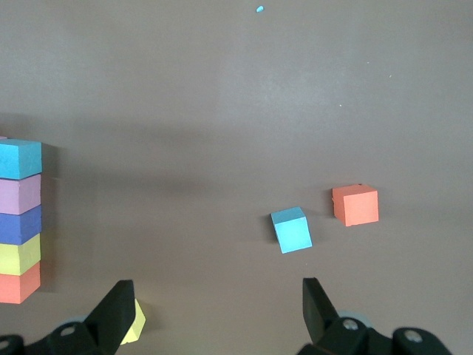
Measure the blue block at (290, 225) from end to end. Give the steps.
Real size ≈ 7.9 cm
Opposite edges: (286, 209), (296, 249)
Size in pixels = sqrt((296 - 286)^2 + (249 - 209)^2) = 41 px
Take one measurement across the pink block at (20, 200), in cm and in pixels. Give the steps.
Real size ≈ 6.3 cm
Opposite edges: (20, 180), (20, 214)
Size in pixels = 214 - 180 = 34 px
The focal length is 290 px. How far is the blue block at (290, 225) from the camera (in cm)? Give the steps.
Distance from the camera = focal length * real size / size in pixels = 290 * 7.9 / 41 = 55.9 cm
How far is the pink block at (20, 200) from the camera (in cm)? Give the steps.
Distance from the camera = focal length * real size / size in pixels = 290 * 6.3 / 34 = 53.7 cm
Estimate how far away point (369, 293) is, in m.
0.62
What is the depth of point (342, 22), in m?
0.50
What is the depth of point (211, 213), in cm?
57.4
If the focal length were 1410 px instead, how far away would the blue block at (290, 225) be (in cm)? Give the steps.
Distance from the camera = focal length * real size / size in pixels = 1410 * 7.9 / 41 = 271.7 cm
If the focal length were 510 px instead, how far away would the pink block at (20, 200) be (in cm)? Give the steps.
Distance from the camera = focal length * real size / size in pixels = 510 * 6.3 / 34 = 94.5 cm
